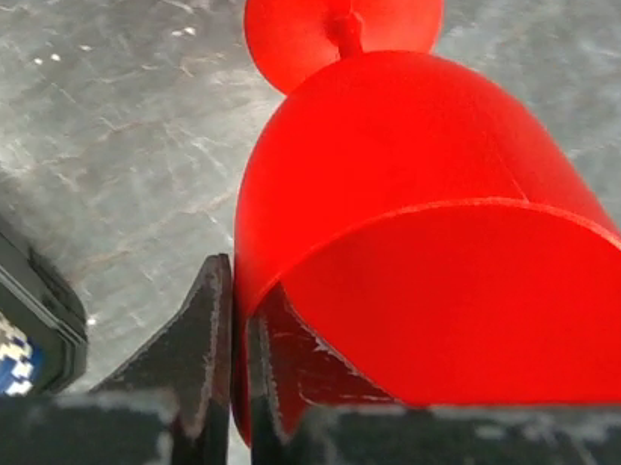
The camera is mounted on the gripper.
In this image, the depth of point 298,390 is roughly 0.08 m.
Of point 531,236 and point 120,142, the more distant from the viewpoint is point 120,142.
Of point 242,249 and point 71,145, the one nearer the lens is point 242,249.
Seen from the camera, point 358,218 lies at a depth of 0.10 m.
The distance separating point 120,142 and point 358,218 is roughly 0.22 m.
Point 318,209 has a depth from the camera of 0.11 m.
